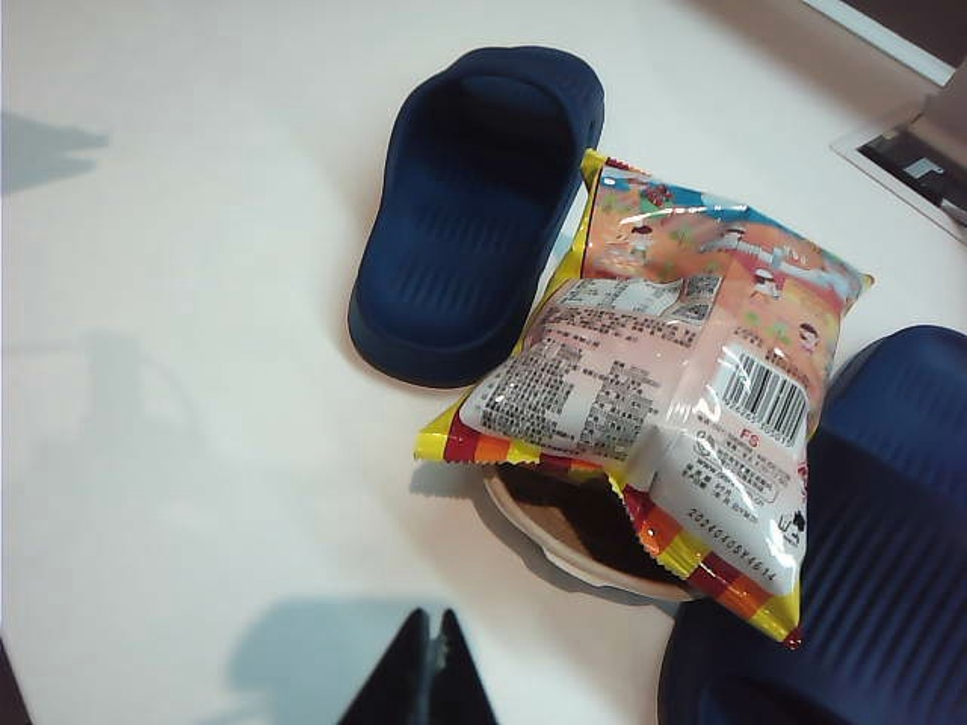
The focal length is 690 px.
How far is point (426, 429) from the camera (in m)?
0.241
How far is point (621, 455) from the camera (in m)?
0.228
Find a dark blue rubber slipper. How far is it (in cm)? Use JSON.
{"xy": [491, 136], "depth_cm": 41.6}
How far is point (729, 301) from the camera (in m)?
0.249
